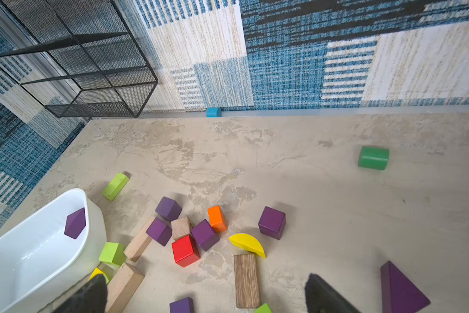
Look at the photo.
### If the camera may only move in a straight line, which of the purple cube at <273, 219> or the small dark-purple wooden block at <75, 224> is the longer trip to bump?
the small dark-purple wooden block

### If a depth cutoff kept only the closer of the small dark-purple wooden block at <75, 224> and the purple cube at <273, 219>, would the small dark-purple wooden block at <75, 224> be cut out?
yes

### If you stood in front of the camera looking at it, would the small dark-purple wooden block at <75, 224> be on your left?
no

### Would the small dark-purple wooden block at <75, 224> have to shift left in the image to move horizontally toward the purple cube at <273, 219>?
no

